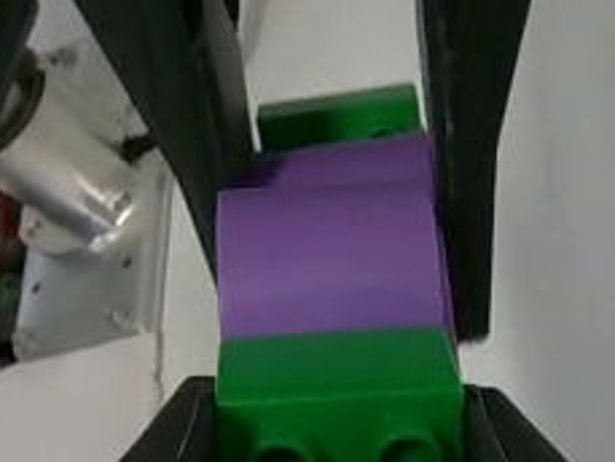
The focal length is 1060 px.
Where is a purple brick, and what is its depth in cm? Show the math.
Pixel: (337, 259)
Opposite edges: (217, 263), (440, 254)
Size in pixels = sqrt((440 - 217)**2 + (263 - 254)**2) = 223 px
True size ~ 3.2 cm
Depth = focal length * true size / size in pixels = 1060 * 3.2 / 223 = 15.2 cm
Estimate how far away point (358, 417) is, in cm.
13.4
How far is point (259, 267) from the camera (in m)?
0.153
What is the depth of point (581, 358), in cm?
40.3
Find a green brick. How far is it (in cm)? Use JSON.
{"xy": [337, 420], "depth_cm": 13.4}
